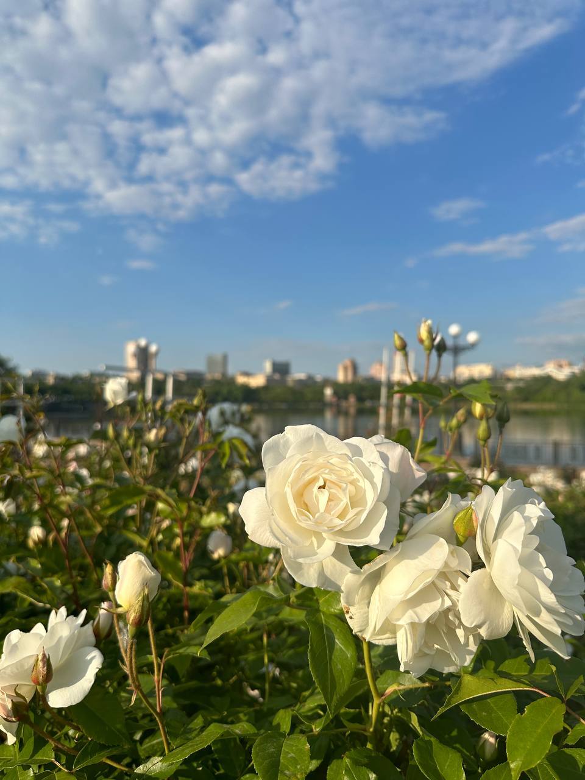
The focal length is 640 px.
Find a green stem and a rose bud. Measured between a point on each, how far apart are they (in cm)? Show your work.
Green stem: at (373, 691), depth ≈ 32.8 cm
Rose bud: at (136, 579), depth ≈ 33.6 cm
Offset across the image ≈ 13.4 cm
Depth offset = 33.6 - 32.8 = 0.8 cm
Distance = √(offset across the image² + depth offset²) = √(13.4² + 0.8²) = 13.4 cm
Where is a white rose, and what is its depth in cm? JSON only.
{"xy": [326, 500], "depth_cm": 28.7}
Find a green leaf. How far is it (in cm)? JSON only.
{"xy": [331, 657], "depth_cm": 30.8}
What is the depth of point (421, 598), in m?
0.286
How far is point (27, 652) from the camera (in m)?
0.333
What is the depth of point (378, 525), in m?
0.277
